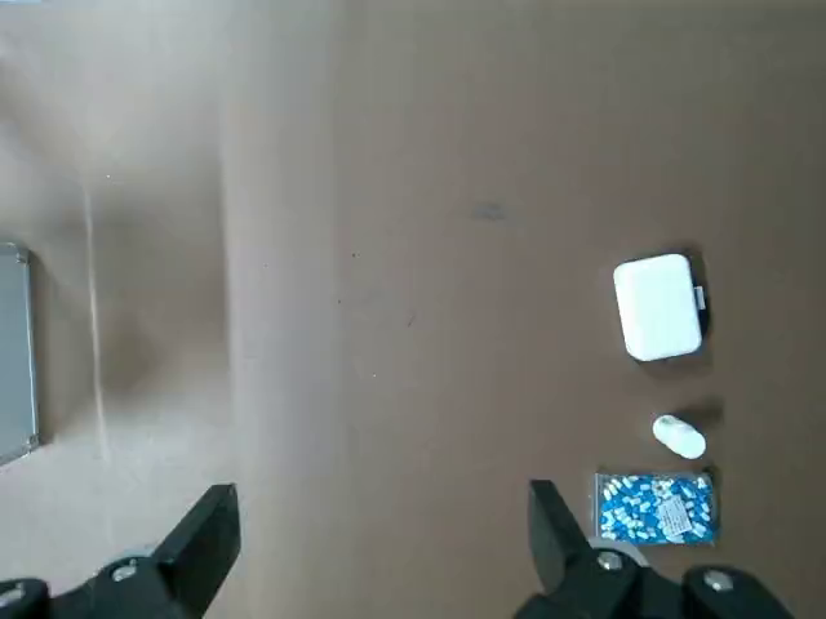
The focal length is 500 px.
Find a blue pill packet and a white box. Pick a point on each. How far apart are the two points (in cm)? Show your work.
Blue pill packet: pixel (654, 507), depth ~ 56.7 cm
White box: pixel (658, 306), depth ~ 53.1 cm
Offset in the image plane ~ 23.0 cm
Depth offset = 56.7 - 53.1 = 3.6 cm
Straight-line distance = sqrt(offset in the image plane**2 + depth offset**2) = sqrt(23.0**2 + 3.6**2) = 23.3 cm
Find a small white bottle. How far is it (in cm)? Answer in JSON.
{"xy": [680, 437], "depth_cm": 52.3}
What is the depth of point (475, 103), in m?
0.555
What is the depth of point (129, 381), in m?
0.591
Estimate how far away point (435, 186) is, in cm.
56.3
